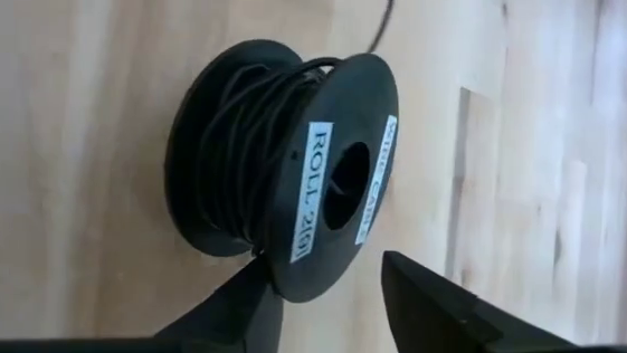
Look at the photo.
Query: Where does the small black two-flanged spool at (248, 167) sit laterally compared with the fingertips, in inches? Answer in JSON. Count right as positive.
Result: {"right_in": -0.9}
